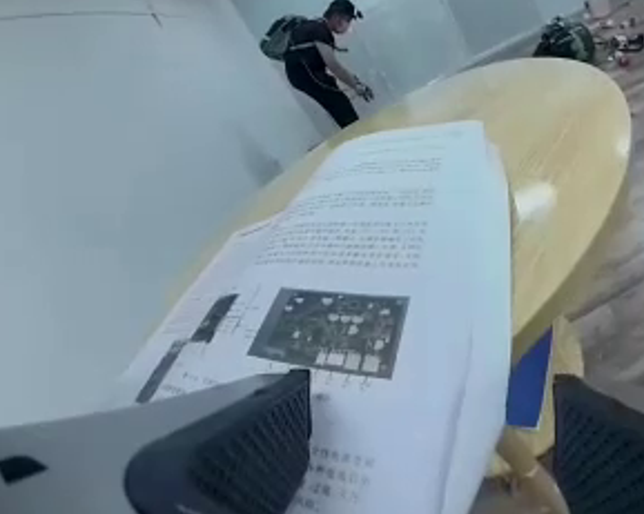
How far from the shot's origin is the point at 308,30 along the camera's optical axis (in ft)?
7.416

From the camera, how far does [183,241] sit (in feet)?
6.792

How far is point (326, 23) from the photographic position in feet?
7.650

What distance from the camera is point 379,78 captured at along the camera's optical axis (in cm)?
379.5

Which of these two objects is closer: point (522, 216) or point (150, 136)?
point (522, 216)

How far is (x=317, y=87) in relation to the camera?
2491mm

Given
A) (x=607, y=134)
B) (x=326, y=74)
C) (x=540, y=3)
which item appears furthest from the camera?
(x=540, y=3)

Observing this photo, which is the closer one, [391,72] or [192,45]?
[192,45]

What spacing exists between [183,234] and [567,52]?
2825 millimetres

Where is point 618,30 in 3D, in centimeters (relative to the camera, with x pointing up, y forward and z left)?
(187.8, 166.7, -232.3)

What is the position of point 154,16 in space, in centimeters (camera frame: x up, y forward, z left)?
(201.3, 255.0, 159.6)

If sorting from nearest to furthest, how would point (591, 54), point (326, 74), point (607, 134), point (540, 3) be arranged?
point (607, 134), point (591, 54), point (326, 74), point (540, 3)

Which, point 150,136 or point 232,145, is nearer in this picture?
point 150,136

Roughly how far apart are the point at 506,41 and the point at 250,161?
3374 millimetres

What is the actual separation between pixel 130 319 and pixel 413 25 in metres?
3.971

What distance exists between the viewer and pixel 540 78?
26.5cm

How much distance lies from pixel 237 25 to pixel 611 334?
4.594 m

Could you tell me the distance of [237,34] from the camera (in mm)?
3682

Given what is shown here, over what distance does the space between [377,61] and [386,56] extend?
0.404 ft

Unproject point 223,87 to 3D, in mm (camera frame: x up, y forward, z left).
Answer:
(1625, 3165, 1035)

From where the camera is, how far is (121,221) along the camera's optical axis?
1.741 metres

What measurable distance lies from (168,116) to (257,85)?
1861 mm

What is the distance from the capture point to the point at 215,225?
2.354 metres
